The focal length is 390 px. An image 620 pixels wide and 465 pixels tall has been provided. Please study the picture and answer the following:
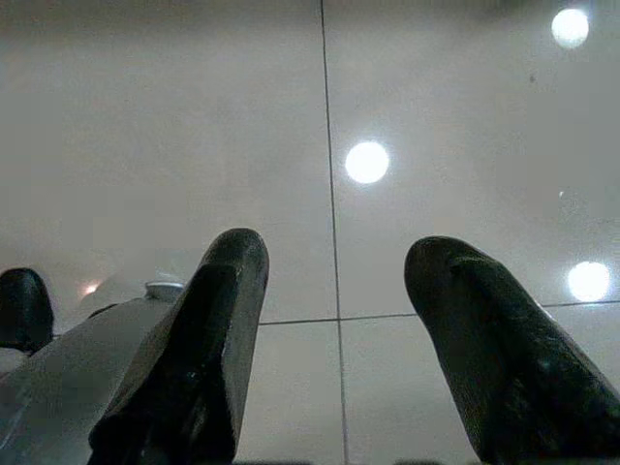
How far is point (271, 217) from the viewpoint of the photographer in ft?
2.083

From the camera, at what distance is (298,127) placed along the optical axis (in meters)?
0.638

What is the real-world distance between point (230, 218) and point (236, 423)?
56.4 cm

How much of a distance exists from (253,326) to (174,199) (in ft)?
1.892

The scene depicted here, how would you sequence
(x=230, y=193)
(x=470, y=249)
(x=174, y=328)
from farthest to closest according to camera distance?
(x=230, y=193) → (x=470, y=249) → (x=174, y=328)

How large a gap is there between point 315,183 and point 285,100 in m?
0.144

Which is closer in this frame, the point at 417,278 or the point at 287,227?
the point at 417,278

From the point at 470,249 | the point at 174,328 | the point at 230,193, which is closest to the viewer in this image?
the point at 174,328

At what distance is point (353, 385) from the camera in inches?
25.05

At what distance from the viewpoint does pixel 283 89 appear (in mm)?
638

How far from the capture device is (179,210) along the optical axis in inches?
24.40

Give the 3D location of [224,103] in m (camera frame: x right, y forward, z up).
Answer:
(-0.136, 0.631, 0.202)

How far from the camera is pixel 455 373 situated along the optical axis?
0.080 metres

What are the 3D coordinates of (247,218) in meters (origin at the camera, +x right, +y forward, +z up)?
(-0.097, 0.626, 0.016)

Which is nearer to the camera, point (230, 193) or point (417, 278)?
point (417, 278)

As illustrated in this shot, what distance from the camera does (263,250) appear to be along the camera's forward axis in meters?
0.100

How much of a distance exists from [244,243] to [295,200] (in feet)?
1.804

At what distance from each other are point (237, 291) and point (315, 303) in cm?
58.2

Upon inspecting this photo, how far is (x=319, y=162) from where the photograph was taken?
639mm

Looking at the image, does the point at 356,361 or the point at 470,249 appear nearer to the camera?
the point at 470,249

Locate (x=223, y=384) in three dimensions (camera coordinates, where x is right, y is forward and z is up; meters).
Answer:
(-0.014, 0.062, -0.025)

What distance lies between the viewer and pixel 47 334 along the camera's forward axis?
1.893 ft

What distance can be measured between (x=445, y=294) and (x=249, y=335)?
0.041 m
